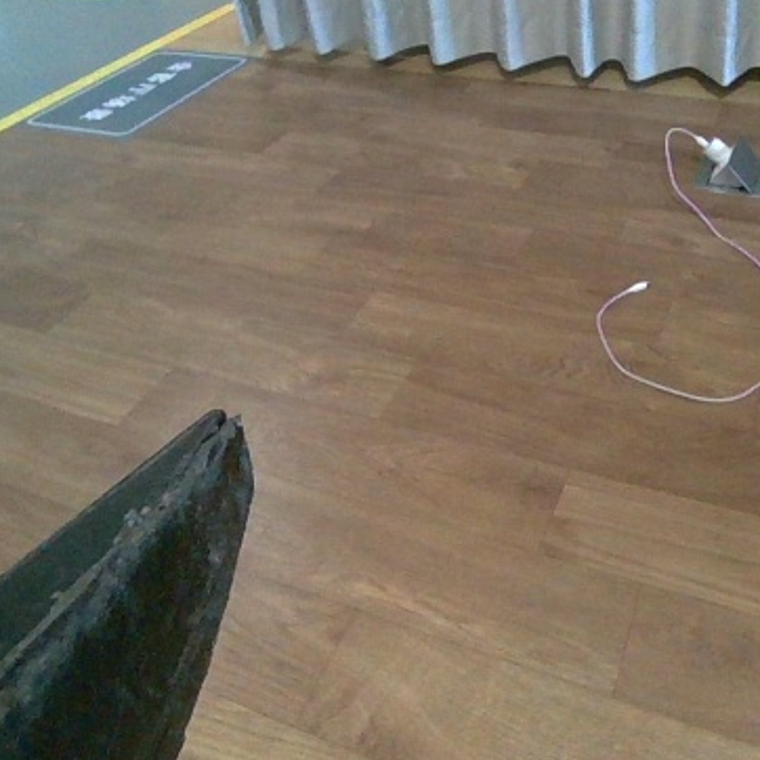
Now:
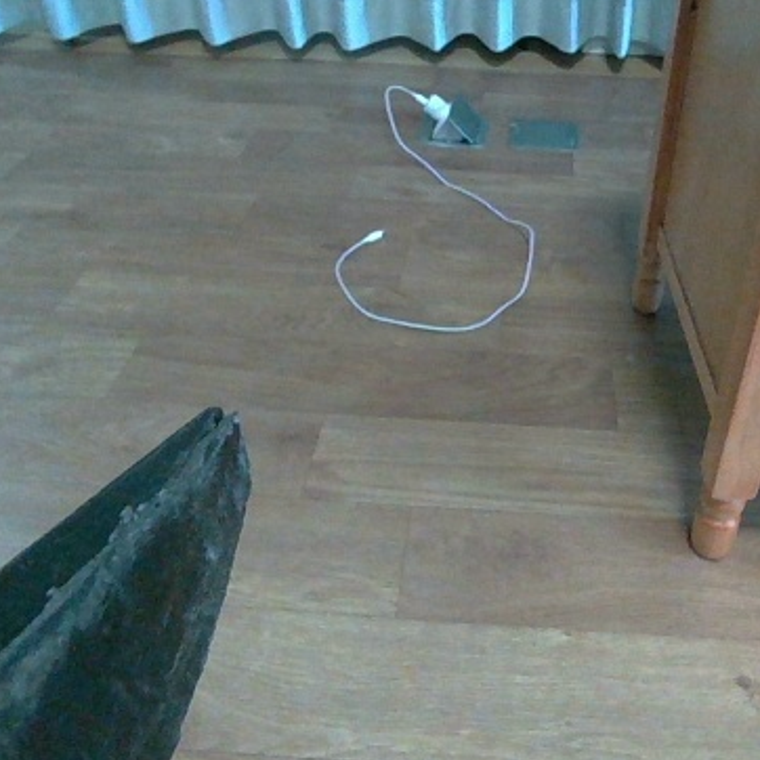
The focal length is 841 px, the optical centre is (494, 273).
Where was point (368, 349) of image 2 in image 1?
[619, 408]
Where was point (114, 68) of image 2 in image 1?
[417, 88]
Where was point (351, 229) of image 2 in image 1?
[617, 276]
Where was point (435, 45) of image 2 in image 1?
[724, 79]
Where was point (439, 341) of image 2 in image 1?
[691, 409]
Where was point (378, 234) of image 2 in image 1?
[643, 284]
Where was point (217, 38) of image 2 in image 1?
[511, 63]
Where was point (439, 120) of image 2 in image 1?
[719, 164]
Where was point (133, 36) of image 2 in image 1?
[437, 58]
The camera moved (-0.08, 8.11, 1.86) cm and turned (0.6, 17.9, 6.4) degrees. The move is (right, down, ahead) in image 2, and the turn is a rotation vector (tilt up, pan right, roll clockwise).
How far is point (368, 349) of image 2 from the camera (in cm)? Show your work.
Same point in image 1: (619, 408)
Lens distortion: small
Corrected for the turn = (619, 408) rotated by (-0.6, -17.9, -6.4) degrees = (370, 417)
Disparity in y = 417 - 349 = 68 px
Pixels from centre = 417 - 273 = 144 px
Depth = (focal length * move down - pixels from centre * move ahead) / disparity = (841 * 8.11 - 144 * 1.86) / 68 = (6820.51 - 267.84) / 68 = 6552.67 / 68 = 96.4 cm
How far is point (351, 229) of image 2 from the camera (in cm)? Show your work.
Same point in image 1: (617, 276)
Lens distortion: small
Corrected for the turn = (617, 276) rotated by (-0.6, -17.9, -6.4) degrees = (353, 286)
Disparity in y = 286 - 229 = 57 px
Pixels from centre = 286 - 273 = 13 px
Depth = (focal length * move down - pixels from centre * move ahead) / disparity = (841 * 8.11 - 13 * 1.86) / 57 = (6820.51 - 24.18) / 57 = 6796.33 / 57 = 119.2 cm
